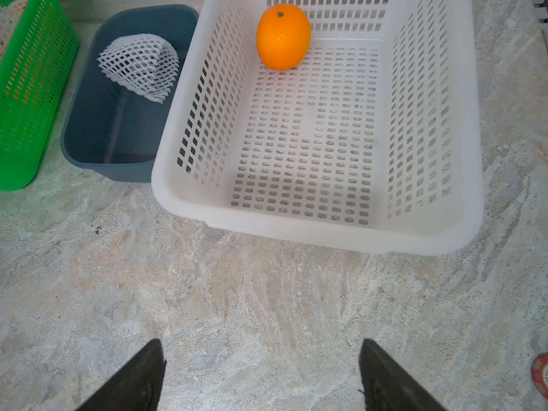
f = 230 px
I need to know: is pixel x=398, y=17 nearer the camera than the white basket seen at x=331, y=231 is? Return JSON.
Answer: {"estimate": false}
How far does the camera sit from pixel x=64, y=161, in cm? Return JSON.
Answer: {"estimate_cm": 34.8}
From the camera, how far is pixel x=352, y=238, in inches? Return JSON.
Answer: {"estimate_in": 7.0}
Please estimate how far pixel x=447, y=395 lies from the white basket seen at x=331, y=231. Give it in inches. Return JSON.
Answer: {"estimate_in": 8.0}
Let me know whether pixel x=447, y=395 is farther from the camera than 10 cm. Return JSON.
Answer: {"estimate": true}
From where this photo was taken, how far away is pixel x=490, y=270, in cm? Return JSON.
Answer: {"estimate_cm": 26.2}
